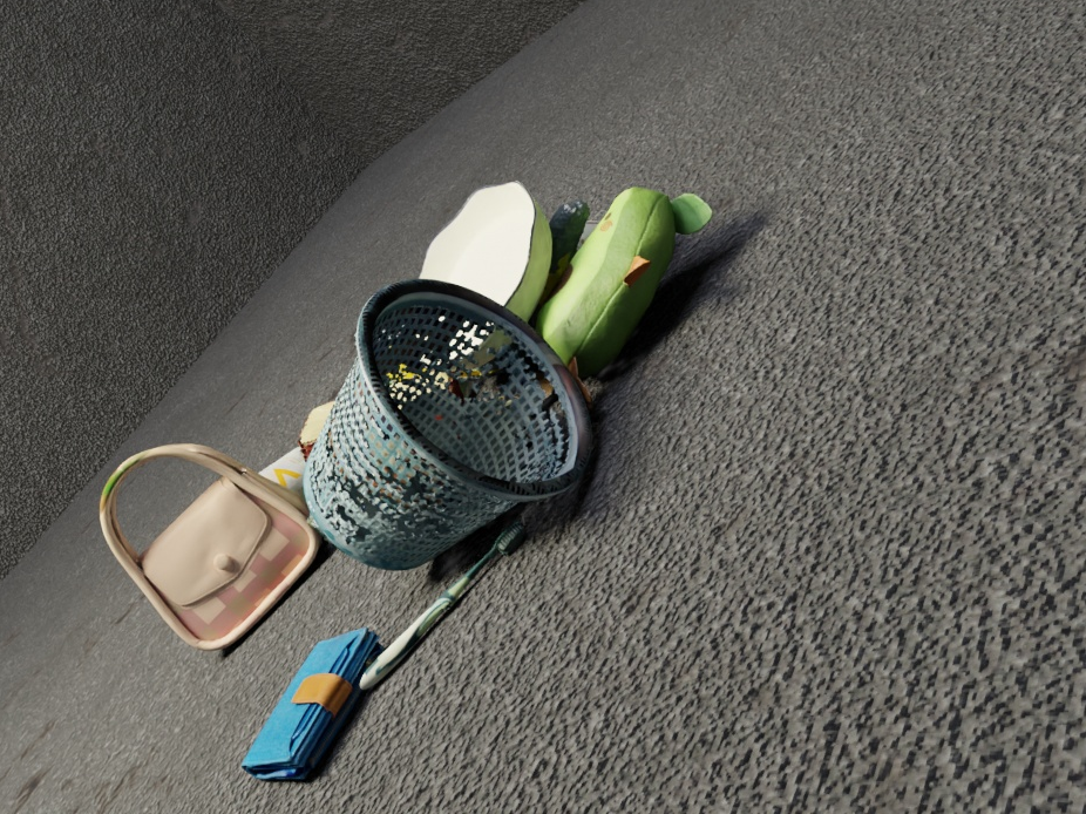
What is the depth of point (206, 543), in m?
1.147
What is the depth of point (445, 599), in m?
0.886
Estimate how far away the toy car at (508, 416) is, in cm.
104.5
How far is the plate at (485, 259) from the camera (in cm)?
108.2
